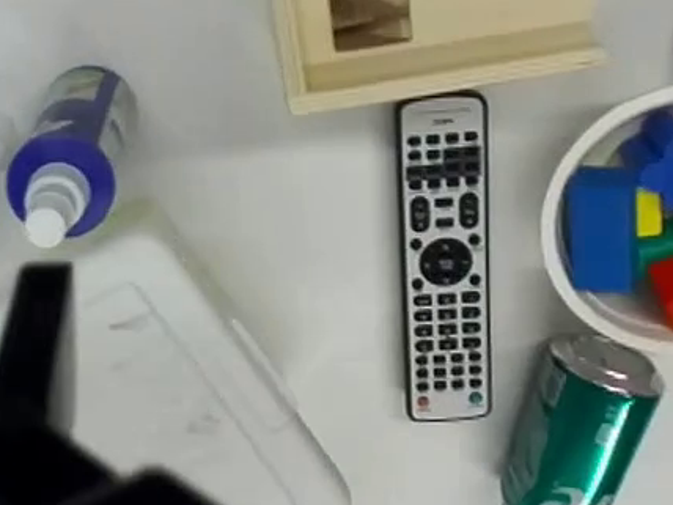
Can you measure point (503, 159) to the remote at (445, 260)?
Just about 68 mm.
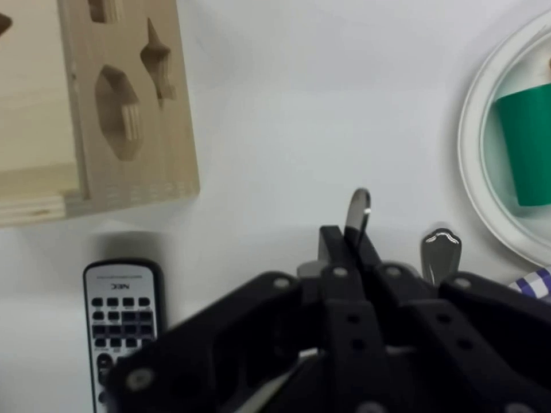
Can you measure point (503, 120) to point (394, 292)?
Just about 163 mm.
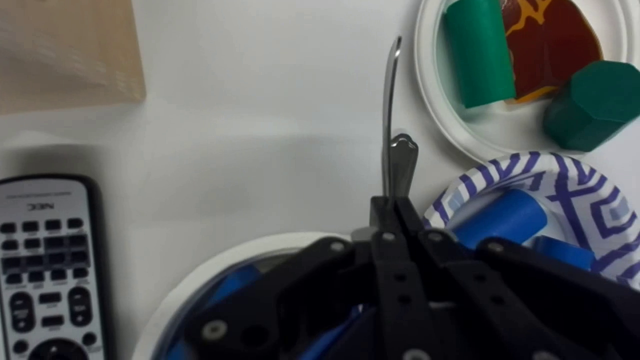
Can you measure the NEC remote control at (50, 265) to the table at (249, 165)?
Just about 111 mm.
